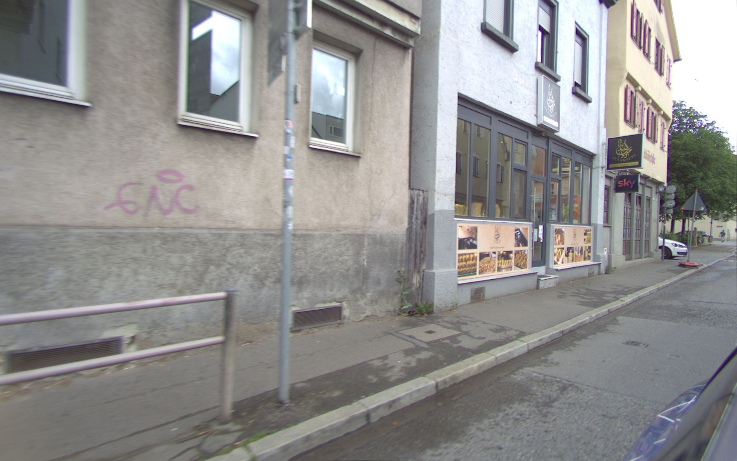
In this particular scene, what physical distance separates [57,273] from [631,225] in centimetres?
1685

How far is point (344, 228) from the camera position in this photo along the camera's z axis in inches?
202

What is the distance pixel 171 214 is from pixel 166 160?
0.51 meters

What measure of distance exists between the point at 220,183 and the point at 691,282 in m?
13.2

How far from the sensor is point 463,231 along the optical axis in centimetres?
698

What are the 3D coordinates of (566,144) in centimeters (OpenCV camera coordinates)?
(545, -211, 1022)

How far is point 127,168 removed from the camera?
138 inches

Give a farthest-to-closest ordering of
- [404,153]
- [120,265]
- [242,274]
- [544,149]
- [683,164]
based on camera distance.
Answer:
[683,164], [544,149], [404,153], [242,274], [120,265]

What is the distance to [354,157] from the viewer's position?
5.24 m

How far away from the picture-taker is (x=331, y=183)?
16.4ft

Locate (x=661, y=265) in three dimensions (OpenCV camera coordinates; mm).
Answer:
(11188, 1418, 14322)

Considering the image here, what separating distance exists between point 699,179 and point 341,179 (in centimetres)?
3456

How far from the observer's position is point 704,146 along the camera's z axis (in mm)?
30109

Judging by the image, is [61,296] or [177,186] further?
[177,186]

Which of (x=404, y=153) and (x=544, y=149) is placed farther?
(x=544, y=149)

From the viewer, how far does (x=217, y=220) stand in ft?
13.3

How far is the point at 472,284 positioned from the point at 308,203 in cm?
364

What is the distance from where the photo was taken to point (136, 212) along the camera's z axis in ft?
11.7

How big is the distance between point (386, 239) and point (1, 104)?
4256mm

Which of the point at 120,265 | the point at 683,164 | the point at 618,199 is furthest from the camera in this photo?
the point at 683,164

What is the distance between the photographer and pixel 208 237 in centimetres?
398

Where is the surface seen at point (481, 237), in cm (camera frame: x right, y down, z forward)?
(228, 21, 739)

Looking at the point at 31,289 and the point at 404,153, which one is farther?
the point at 404,153
